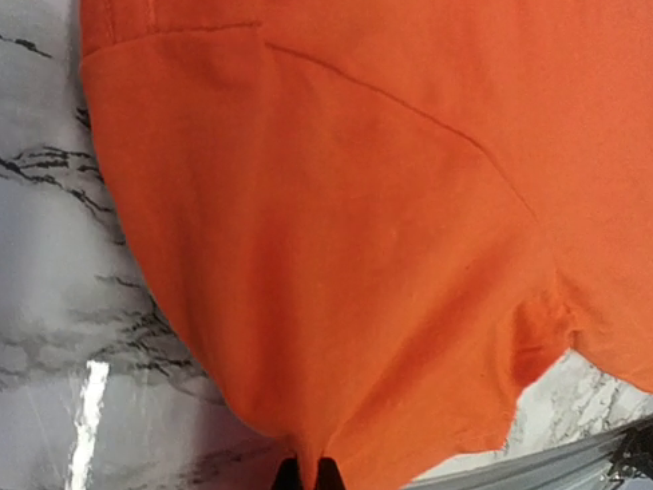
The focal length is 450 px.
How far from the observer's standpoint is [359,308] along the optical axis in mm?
122

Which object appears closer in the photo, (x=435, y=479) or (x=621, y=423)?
(x=435, y=479)

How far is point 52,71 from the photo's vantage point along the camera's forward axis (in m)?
0.07

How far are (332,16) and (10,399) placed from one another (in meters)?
0.12

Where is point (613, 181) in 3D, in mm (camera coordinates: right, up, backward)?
(141, 31, -189)

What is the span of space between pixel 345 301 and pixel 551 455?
0.26 m

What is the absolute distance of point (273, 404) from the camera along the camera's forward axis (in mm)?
106

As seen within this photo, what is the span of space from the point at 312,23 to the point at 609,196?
171mm

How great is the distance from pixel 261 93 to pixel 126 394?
0.08 meters

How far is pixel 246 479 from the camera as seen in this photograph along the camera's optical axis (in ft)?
0.45

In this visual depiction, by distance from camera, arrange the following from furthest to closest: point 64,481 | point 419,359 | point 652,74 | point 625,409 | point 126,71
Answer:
point 625,409 > point 652,74 > point 419,359 > point 64,481 > point 126,71

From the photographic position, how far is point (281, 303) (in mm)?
107

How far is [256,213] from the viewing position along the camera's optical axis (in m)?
0.10

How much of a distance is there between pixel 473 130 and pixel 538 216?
0.174 feet

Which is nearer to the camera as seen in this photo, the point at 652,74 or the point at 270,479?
the point at 270,479

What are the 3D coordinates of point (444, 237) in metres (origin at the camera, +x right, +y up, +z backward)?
(0.036, 0.002, -0.135)

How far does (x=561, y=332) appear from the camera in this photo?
192 millimetres

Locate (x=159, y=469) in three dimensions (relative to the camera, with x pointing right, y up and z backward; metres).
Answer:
(-0.049, -0.067, -0.118)

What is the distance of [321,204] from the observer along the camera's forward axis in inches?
4.33

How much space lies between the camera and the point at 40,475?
0.10m

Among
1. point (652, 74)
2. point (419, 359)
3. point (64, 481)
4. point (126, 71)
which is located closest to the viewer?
point (126, 71)

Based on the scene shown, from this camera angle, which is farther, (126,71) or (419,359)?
(419,359)

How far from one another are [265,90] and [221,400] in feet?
0.28
